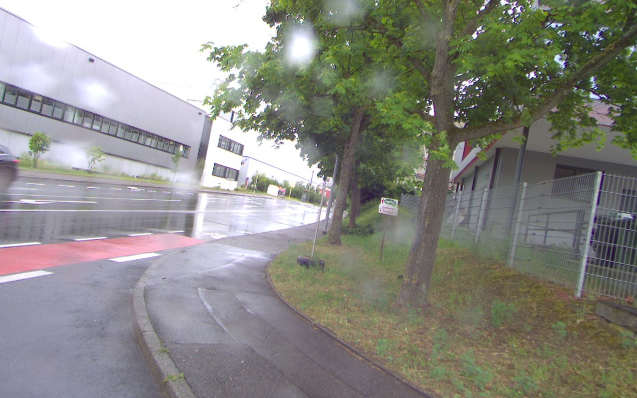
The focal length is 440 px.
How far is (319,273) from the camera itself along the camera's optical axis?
879 centimetres

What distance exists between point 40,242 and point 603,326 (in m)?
8.85

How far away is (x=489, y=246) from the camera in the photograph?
9.73 metres

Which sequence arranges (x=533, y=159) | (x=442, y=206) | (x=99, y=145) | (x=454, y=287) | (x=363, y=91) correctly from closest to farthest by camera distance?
1. (x=363, y=91)
2. (x=442, y=206)
3. (x=454, y=287)
4. (x=533, y=159)
5. (x=99, y=145)

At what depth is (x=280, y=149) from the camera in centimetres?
694

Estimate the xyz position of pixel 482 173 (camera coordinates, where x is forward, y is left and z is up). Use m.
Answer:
(23.11, -8.31, 1.26)

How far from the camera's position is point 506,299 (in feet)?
21.3

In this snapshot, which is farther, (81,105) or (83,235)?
(81,105)

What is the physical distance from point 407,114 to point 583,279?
11.9 ft

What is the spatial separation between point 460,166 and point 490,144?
12.3ft

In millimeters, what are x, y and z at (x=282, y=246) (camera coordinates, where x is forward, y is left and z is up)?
(13888, 1151, -1443)

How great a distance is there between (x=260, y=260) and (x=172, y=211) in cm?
1113

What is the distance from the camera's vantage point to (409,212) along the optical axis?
24.6 metres

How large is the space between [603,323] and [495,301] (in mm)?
1691

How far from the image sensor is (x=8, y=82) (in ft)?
93.0

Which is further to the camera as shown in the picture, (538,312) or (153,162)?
(153,162)

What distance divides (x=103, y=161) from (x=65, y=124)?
214 inches

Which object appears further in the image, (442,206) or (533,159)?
(533,159)

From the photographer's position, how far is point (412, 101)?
599 centimetres

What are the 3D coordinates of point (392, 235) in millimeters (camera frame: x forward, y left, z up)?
(18040, -2968, -1394)

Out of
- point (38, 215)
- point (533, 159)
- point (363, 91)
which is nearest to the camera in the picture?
point (363, 91)

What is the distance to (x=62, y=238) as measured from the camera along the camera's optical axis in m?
8.62

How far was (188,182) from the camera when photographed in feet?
155
